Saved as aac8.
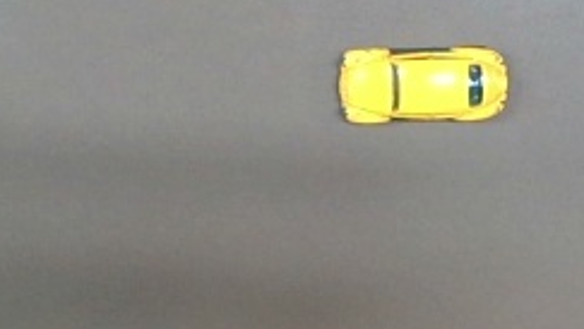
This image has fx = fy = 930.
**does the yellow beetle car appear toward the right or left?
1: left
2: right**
2: right

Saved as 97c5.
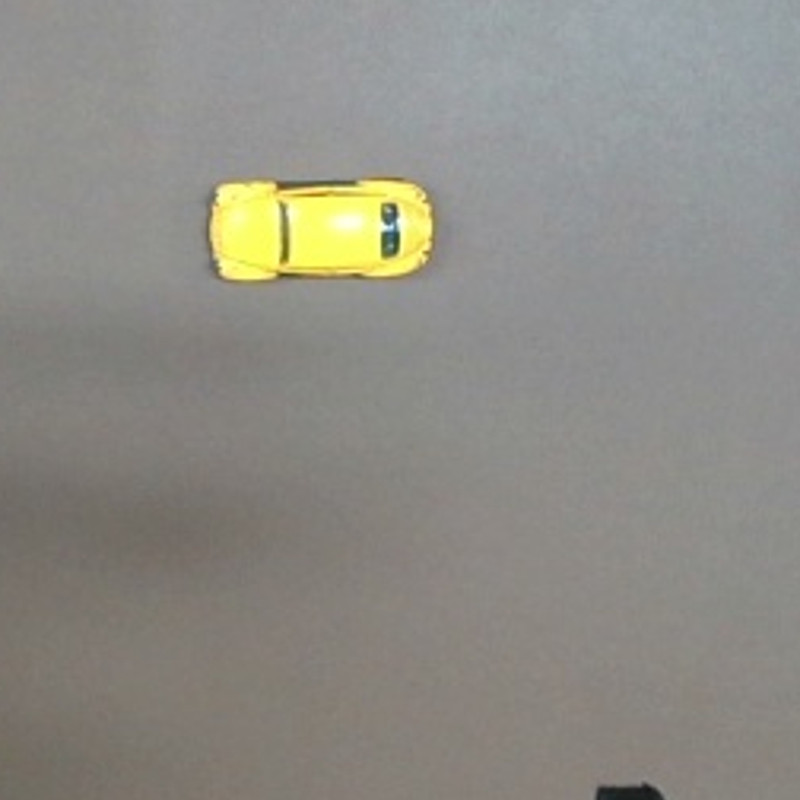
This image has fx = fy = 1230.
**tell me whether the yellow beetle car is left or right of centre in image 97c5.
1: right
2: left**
2: left

